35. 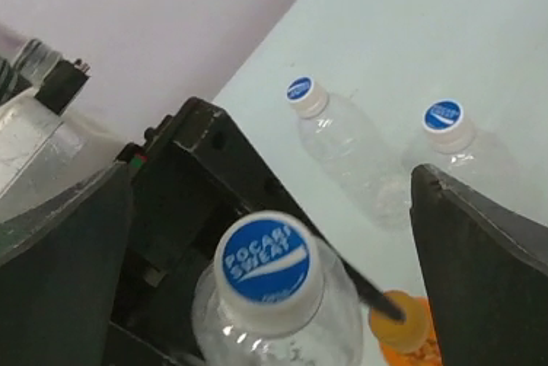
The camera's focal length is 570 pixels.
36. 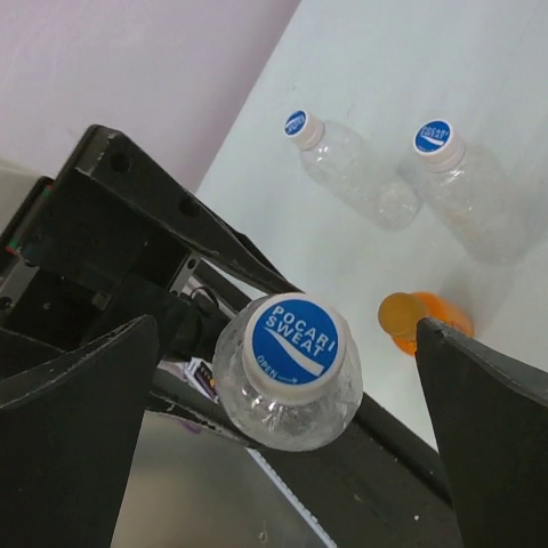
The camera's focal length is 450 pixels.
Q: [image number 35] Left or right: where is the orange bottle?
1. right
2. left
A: 1
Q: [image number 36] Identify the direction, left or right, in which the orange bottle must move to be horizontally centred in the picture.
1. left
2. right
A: 1
